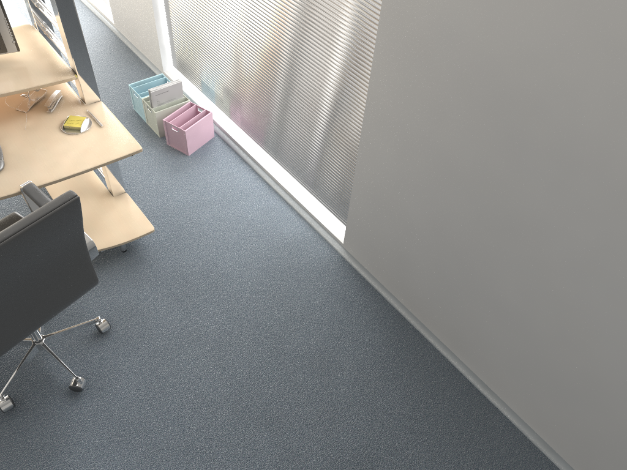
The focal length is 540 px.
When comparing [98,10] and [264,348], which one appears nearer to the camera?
[264,348]

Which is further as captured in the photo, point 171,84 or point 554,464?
point 171,84

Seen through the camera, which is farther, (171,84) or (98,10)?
(98,10)

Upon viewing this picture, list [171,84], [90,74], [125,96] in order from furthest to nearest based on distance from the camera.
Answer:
[125,96], [171,84], [90,74]

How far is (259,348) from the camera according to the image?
255 cm

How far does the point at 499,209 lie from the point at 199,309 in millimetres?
1498

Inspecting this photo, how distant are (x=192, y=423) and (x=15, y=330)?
81 cm

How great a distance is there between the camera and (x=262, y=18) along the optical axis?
8.91 ft

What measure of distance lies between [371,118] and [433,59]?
458mm

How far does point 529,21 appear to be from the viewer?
60.1 inches

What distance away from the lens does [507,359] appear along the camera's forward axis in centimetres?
227

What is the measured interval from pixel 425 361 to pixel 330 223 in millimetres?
918

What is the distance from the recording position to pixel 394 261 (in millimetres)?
2614

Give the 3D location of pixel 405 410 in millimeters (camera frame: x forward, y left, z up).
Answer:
(2388, -405, -774)

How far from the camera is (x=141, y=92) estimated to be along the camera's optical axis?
3575 mm

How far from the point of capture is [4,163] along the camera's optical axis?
2.21m

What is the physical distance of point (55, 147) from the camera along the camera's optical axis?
7.53 ft

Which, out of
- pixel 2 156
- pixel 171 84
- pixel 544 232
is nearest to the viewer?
pixel 544 232

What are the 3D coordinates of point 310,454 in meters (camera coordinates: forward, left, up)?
(2.24, 0.01, -0.91)

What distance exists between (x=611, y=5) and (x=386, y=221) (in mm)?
1345

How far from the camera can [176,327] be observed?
2.59 meters

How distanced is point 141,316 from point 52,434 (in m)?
0.63

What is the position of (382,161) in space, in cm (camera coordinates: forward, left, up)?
(234, -30, 32)
